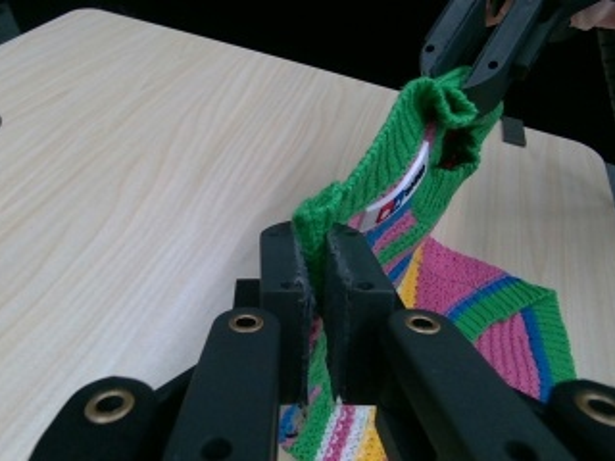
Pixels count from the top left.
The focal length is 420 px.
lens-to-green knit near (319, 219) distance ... 106 mm
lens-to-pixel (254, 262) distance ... 270 mm
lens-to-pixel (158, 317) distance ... 233 mm
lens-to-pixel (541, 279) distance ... 301 mm
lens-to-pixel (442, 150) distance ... 173 mm
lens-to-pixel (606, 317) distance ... 287 mm
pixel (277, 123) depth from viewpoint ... 379 mm
